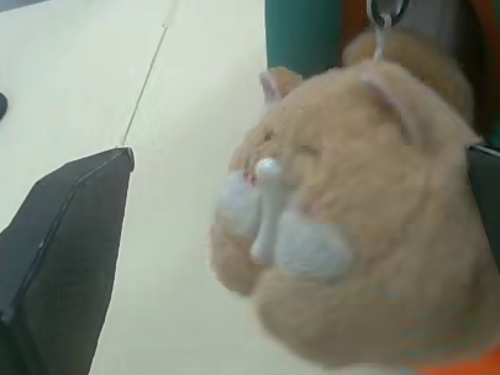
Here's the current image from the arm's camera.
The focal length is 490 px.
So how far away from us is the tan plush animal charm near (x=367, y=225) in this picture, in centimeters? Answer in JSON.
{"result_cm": 9.1}
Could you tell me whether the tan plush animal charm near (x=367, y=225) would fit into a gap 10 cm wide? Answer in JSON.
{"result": true}
